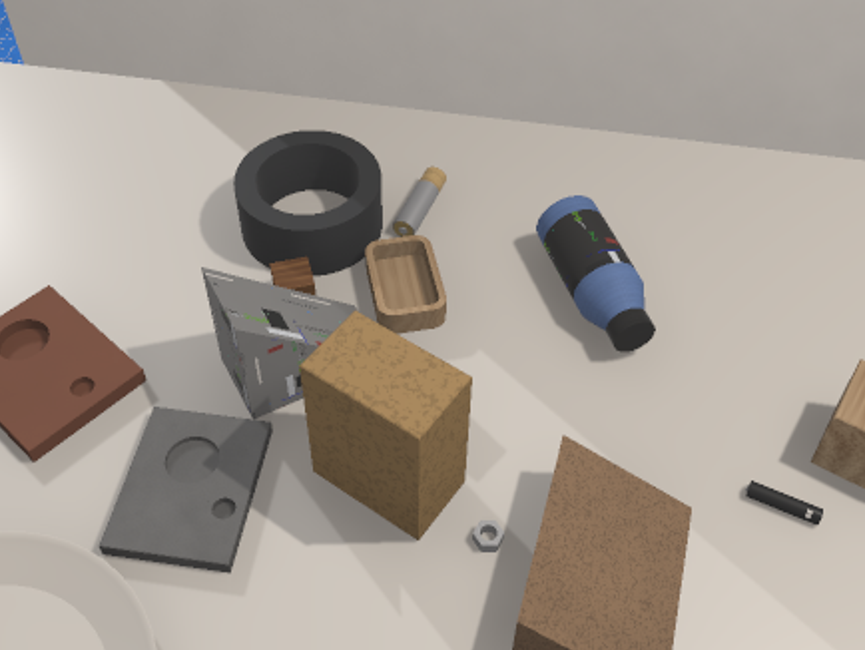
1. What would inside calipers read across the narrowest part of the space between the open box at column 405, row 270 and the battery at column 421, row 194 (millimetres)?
13
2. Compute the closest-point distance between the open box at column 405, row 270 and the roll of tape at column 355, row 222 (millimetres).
7
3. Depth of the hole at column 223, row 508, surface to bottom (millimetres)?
5
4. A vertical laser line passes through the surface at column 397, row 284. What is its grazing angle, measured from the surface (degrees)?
90
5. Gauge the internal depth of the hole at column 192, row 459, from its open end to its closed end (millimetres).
4
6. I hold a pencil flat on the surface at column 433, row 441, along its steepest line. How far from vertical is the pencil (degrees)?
1
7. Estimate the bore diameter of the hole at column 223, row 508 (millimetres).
14
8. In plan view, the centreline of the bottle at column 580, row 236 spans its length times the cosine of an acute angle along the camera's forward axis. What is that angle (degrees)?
19
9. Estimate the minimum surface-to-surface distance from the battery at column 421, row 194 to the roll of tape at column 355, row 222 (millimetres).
9
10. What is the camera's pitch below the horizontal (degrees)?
51
